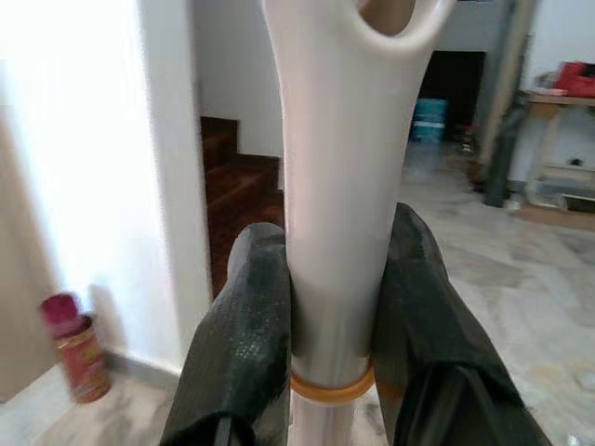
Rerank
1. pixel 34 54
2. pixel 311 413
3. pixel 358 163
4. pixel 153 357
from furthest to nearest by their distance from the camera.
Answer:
pixel 153 357 > pixel 34 54 > pixel 311 413 > pixel 358 163

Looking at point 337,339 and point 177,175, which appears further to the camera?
point 177,175

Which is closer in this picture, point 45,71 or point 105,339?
point 45,71

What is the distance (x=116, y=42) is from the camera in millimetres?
679

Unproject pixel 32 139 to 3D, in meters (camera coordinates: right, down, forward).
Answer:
(-0.619, -0.188, 0.861)

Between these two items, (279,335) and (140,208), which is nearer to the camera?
(279,335)

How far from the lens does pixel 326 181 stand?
62 mm

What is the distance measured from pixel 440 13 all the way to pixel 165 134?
748mm

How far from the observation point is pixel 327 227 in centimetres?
6.5

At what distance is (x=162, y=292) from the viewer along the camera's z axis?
34.99 inches

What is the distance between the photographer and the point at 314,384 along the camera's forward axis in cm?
8.7

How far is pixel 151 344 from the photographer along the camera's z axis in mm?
975

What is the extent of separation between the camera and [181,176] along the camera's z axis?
0.799 meters

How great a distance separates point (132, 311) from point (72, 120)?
1.559ft

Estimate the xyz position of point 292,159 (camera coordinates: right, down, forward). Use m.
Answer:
(-0.002, -0.011, 0.064)

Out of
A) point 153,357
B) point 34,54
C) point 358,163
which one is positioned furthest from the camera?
point 153,357

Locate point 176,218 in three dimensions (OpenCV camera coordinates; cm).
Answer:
(-27.1, -0.6, 81.3)

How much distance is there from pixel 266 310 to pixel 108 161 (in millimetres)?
856

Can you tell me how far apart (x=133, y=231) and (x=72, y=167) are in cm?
20.0

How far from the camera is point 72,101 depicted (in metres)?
0.778

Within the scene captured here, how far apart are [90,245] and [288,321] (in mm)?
999

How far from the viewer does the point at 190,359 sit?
0.062 metres

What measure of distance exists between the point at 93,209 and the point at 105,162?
0.133m
